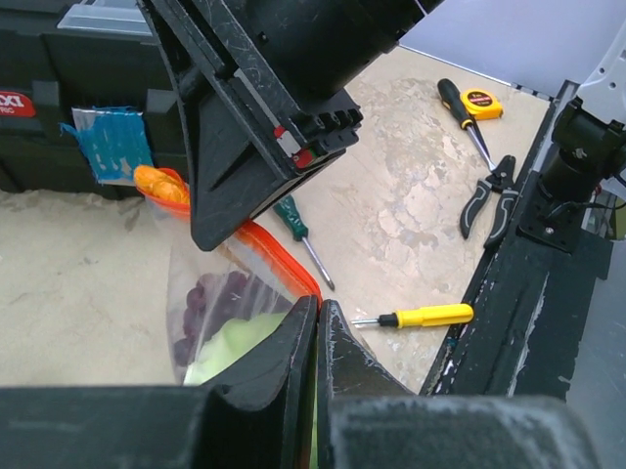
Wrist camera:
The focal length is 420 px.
Find the distance between the black-and-yellow screwdriver at x=469, y=122 and the green screwdriver at x=302, y=234. Answer in mm.
=> 330 millimetres or so.
Find the distance between point x=322, y=210 and point x=353, y=131. Answer in mm.
=> 322 millimetres or so.
Find the distance between point x=58, y=298 and point x=62, y=123. Answer in mm.
=> 177 millimetres or so.
Find the distance between point x=133, y=321 and point x=60, y=126. Answer in mm.
=> 197 millimetres or so.
